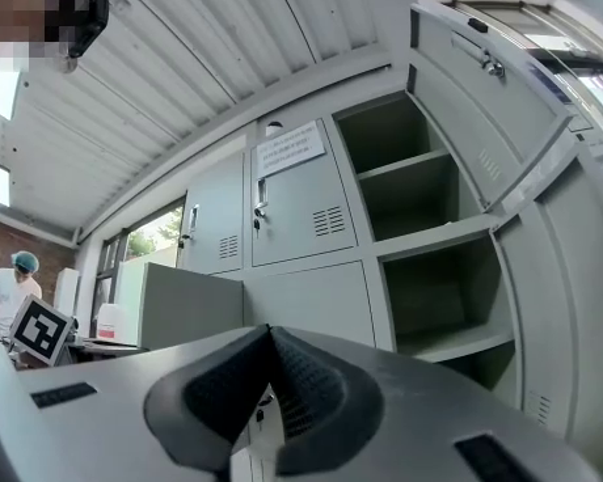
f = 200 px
The point at 345,229 sits 17.1 inches from the camera.
Of the point at 139,173 and the point at 236,121, the one nearer the lens is the point at 236,121.
Of the point at 349,98 and the point at 226,296, nearest the camera position is the point at 226,296.
Looking through the camera, the point at 146,148 is about 61.8 inches away.
Measured from the camera, the point at 254,59 is 43.3 inches away.
The 3D distance between the point at 254,59 and the point at 226,296 comes to 63.5 inches.
